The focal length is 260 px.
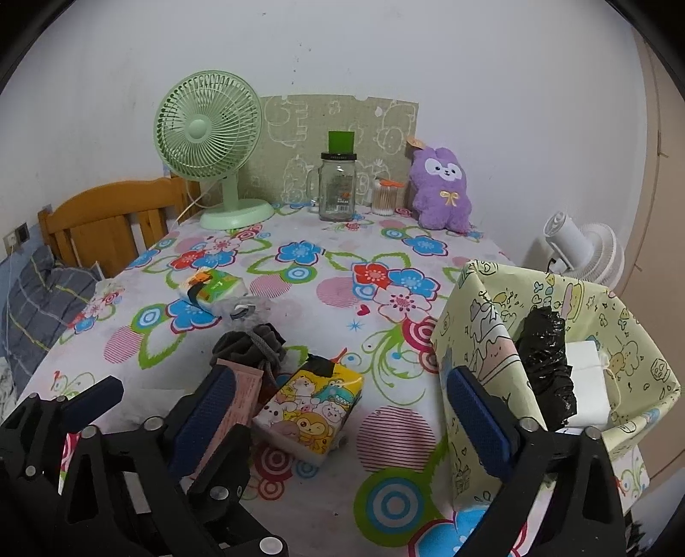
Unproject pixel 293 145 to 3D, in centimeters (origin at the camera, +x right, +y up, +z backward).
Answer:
(-11.5, 36.0, -56.4)

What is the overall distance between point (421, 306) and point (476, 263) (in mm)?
129

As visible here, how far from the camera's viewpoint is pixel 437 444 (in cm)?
16.0

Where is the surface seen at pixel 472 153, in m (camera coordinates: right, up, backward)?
(0.346, 0.366, -0.555)

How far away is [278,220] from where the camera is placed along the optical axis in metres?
0.530

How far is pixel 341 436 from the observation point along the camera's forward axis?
0.550 feet

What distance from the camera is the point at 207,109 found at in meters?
0.318

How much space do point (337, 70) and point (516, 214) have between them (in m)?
0.632

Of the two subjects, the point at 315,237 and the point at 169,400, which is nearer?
the point at 169,400

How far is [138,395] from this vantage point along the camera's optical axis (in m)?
0.158

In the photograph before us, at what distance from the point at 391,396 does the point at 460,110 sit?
2.196 feet

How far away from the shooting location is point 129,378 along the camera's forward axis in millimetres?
184

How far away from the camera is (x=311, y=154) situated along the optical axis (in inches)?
22.73

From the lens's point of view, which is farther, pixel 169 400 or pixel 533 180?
pixel 533 180

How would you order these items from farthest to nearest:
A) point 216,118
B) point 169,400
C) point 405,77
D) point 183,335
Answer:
point 405,77 > point 216,118 > point 183,335 > point 169,400

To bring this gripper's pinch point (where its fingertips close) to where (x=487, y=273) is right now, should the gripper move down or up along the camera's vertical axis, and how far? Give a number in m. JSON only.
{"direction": "up", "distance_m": 0.052}

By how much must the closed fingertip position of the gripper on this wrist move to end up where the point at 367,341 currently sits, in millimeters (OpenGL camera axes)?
(25, -9, -121)

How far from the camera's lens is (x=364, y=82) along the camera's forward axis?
1.545 feet

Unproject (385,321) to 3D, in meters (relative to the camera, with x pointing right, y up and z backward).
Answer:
(0.047, -0.029, -0.276)

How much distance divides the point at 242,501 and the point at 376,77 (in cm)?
74.0

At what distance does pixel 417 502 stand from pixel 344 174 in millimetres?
507

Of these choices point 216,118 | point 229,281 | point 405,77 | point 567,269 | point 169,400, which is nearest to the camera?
point 169,400

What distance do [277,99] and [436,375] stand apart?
650 millimetres

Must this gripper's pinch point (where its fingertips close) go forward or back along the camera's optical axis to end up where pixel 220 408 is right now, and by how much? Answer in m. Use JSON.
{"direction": "back", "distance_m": 0.035}

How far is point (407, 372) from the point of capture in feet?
0.718

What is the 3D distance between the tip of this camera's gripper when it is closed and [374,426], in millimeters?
80

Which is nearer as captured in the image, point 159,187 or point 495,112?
point 495,112
